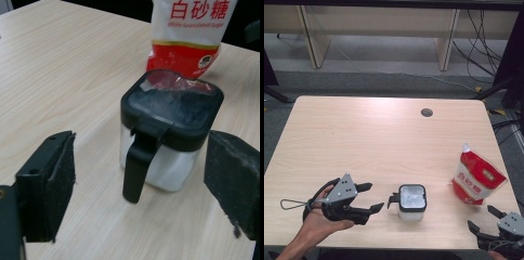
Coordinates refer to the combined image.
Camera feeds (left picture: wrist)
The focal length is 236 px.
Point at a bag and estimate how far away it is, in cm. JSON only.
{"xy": [191, 27], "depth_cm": 29.9}
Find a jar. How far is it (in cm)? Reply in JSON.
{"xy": [171, 130], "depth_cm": 17.6}
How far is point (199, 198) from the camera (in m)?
0.231
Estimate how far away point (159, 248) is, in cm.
19.8
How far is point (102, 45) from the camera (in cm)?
44.0
